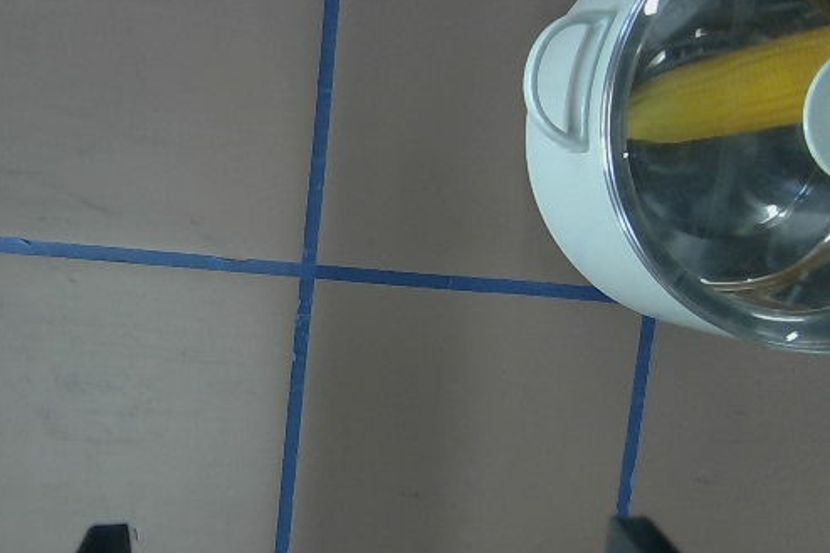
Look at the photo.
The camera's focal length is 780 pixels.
Question: What lateral correction lines the TCP up with the corn?
Answer: right 0.239m

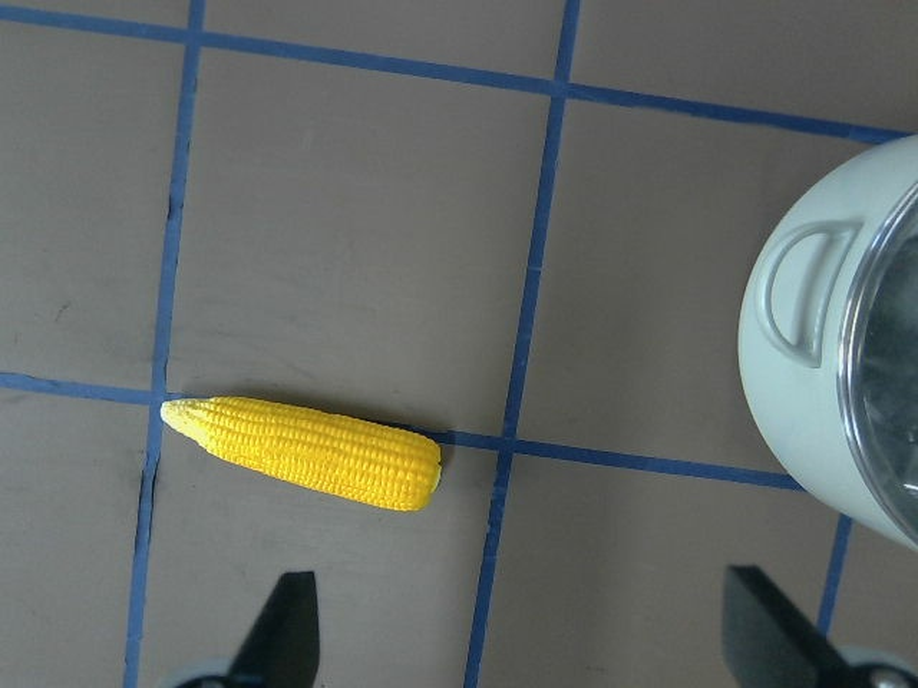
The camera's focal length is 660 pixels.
Question: What lateral correction lines the TCP up with the corn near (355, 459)?
Answer: left 0.079m

